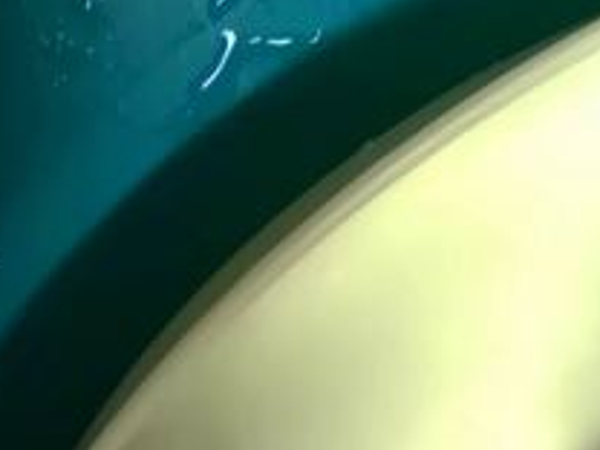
**From where this photo was taken, how far away is the spot at 581,122, in centimeters? Format: JSON**
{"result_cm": 9.7}

**I'm wondering how far the spot at 18,333 is from the spot at 581,122. Report lengths in centimeters. Format: JSON**
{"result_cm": 5.6}

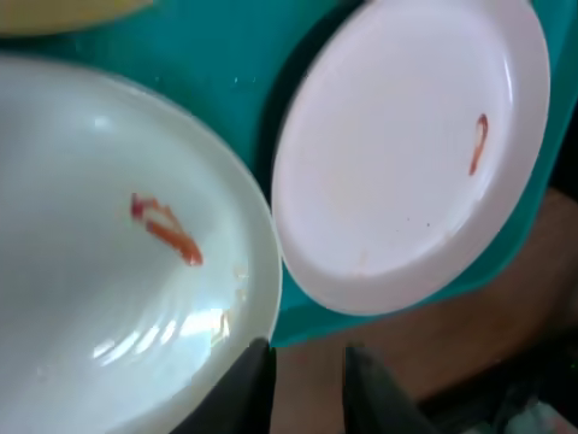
**From where this photo was taken, how far away is the spot at 413,340, in centimeters? Format: JSON**
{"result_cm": 31.8}

**I'm wondering how far the spot at 128,84 is from the spot at 70,104. Report lengths in centimeters. Format: JSON**
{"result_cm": 1.9}

